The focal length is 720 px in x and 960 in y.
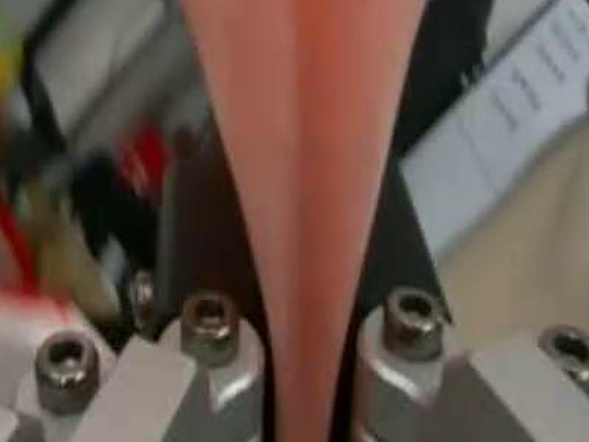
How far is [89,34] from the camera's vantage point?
1755 millimetres

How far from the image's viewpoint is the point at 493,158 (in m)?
2.442

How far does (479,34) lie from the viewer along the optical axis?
67.22 inches

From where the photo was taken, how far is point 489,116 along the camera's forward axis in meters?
2.410
